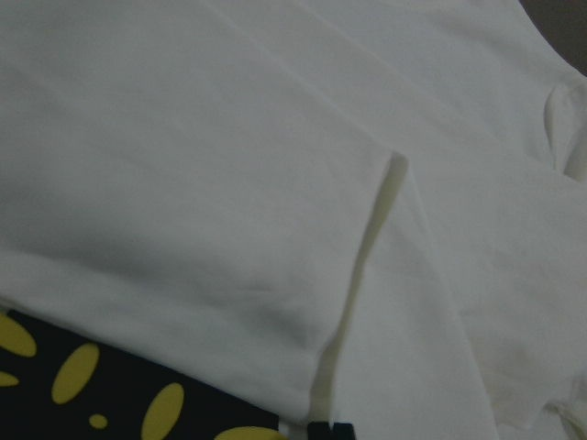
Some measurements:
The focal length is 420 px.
What's the distance to the surface at <309, 120> from the camera position?
19.0cm
Say the depth of the surface at <526, 29>.
29.7cm
what's the real distance the surface at <217, 415> to the surface at <167, 297>
4.4cm
camera to the surface at <167, 297> distance pls
14.4cm
Checking: how far is the surface at <52, 298> from my camera right now?
13.0cm
What's the camera depth reading for the surface at <358, 380>?
16.8cm
Which sits closer to the camera, the surface at <217, 415> or the surface at <407, 155>, in this frame?
The surface at <217, 415>
